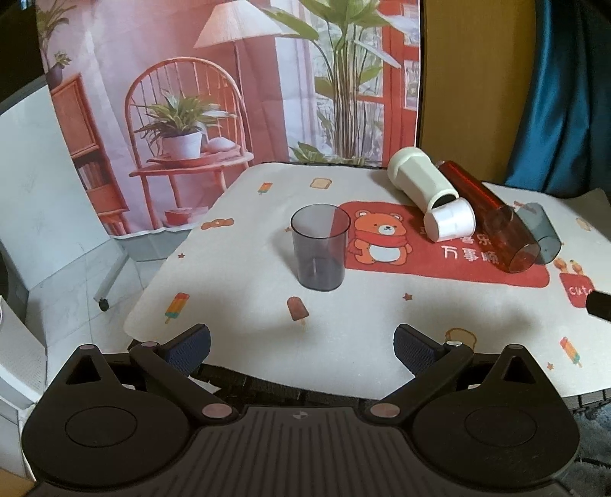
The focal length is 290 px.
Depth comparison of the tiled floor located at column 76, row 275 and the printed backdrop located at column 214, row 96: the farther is the tiled floor.
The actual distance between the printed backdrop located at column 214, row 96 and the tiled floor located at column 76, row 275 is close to 1.195 m.
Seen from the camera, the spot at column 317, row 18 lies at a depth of 0.505 m.
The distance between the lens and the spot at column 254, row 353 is 0.290 m.
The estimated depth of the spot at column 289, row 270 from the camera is 0.379 m.
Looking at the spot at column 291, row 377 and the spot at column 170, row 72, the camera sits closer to the spot at column 291, row 377.
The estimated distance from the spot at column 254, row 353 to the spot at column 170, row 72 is 0.753 m.
